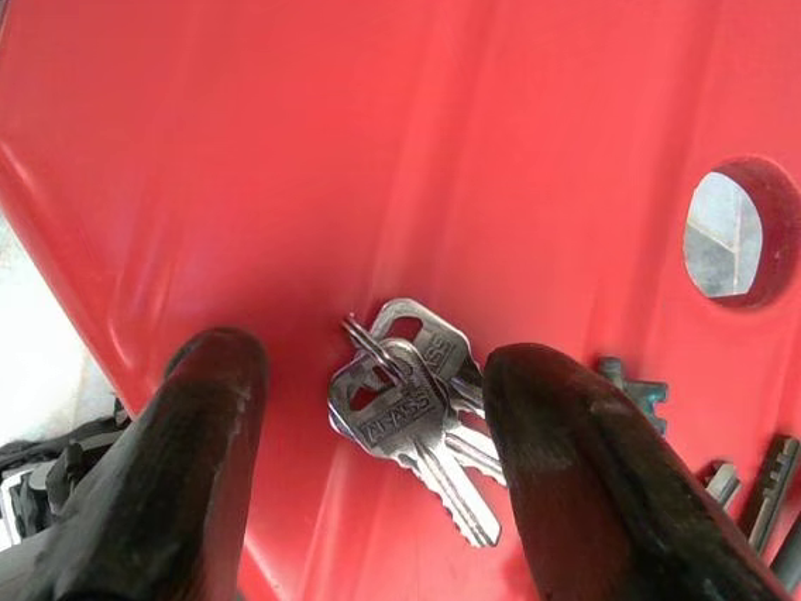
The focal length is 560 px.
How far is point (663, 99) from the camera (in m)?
0.135
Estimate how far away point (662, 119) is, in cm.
13.5
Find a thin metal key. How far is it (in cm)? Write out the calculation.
Pixel: (401, 422)
Opposite edges: (357, 357), (471, 543)
Size in the image = sqrt((471 - 357)^2 + (543 - 357)^2) = 218 px
Physical size ≈ 4.5 cm
Distance = focal length * physical size / size in the image = 560 * 4.5 / 218 = 11.6 cm
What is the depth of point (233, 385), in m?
0.076
